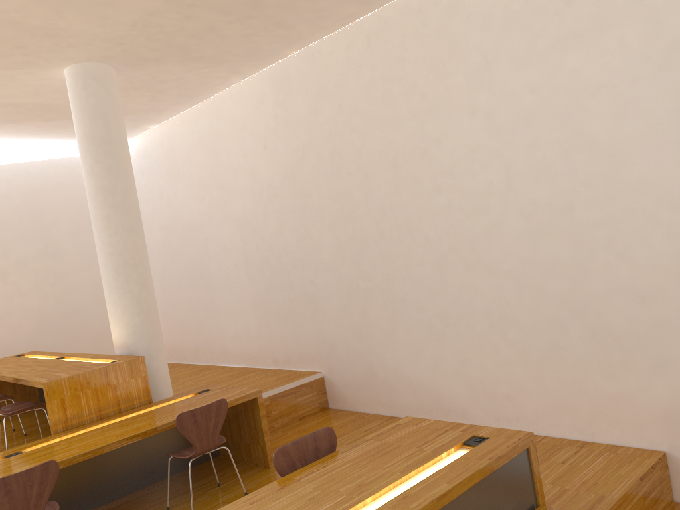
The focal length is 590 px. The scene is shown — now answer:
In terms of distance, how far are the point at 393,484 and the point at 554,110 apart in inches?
104

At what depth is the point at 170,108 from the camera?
6.99m

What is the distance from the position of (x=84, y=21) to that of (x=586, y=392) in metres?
4.46

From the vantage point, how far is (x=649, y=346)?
359 cm

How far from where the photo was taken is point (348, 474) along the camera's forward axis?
8.29 feet

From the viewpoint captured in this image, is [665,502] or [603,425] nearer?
[665,502]

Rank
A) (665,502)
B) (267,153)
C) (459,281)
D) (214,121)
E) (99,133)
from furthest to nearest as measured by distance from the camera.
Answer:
1. (214,121)
2. (267,153)
3. (99,133)
4. (459,281)
5. (665,502)

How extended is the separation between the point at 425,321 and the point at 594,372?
55.3 inches

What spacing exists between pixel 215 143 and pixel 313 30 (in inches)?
86.5

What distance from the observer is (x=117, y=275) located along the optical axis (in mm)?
5142

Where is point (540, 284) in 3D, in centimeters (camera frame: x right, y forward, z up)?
(139, 406, -20)

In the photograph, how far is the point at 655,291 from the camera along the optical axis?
3.53m

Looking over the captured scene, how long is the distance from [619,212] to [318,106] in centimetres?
287

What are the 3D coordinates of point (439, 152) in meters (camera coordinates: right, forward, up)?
(0.76, 4.53, 0.79)

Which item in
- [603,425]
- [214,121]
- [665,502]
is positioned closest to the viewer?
[665,502]

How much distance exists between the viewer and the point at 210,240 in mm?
7156

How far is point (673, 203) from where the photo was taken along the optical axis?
11.1 feet

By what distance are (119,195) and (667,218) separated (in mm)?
4227

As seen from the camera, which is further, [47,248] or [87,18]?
[47,248]

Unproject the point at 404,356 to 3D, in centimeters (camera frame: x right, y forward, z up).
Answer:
(56, 508, -87)

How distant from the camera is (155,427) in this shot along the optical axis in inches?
155

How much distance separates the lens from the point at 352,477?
8.15 ft

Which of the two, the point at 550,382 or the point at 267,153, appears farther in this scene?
the point at 267,153
